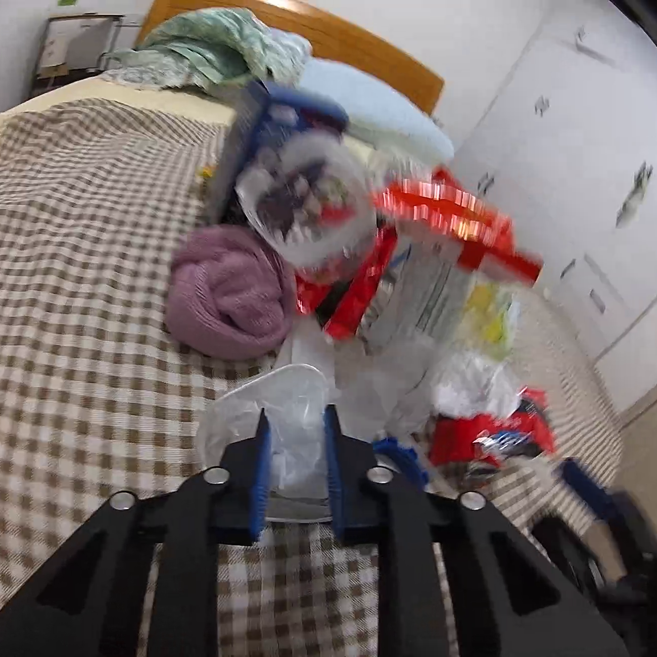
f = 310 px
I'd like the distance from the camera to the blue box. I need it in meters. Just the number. 0.147
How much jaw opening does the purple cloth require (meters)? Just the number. 0.067
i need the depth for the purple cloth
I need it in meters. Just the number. 0.150
